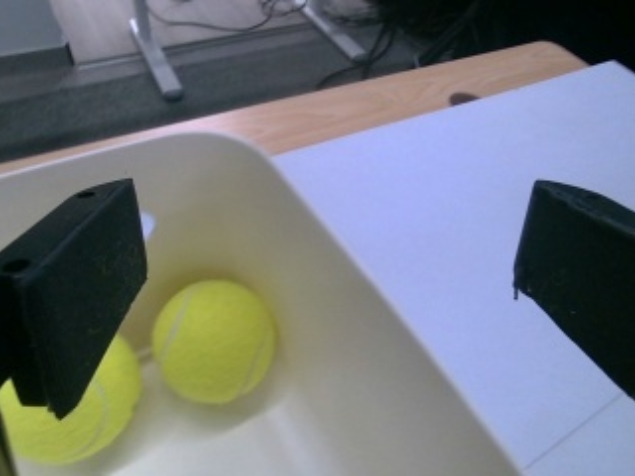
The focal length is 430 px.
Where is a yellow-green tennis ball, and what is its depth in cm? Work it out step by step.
Pixel: (215, 338)
Edges: (153, 342), (274, 342)
Span in the image = 274 - 153 = 121 px
Real span ≈ 6.4 cm
Distance = focal length × real span / span in the image = 430 × 6.4 / 121 = 22.7 cm
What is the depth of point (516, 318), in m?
0.318
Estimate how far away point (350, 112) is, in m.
0.486
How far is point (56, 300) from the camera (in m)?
0.066
